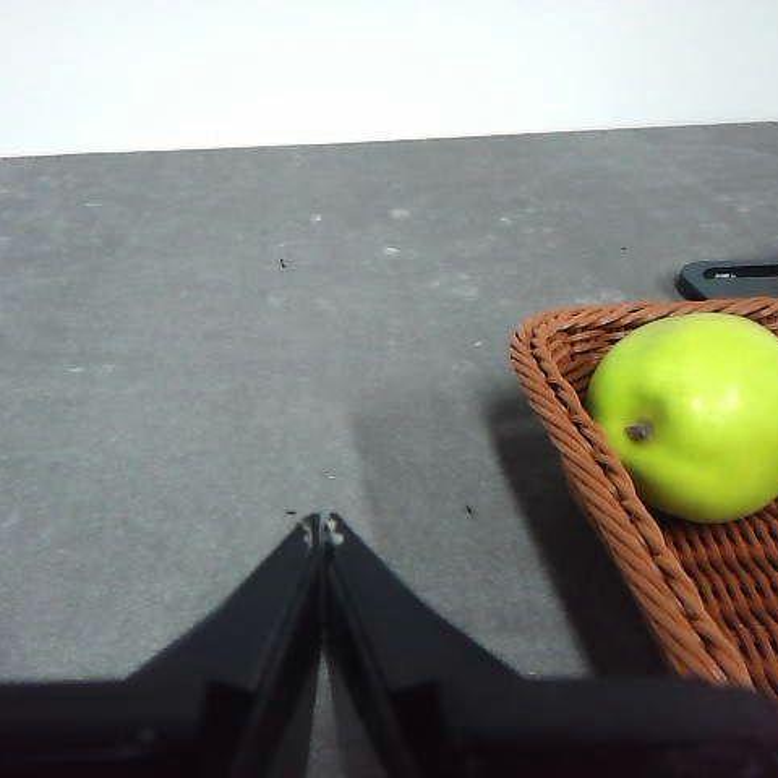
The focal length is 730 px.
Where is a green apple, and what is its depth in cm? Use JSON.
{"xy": [704, 404], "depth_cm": 23.4}
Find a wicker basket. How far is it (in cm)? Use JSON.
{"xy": [733, 595], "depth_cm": 24.7}
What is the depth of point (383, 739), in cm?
7.8
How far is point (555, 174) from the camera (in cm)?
65.0
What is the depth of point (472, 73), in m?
0.72
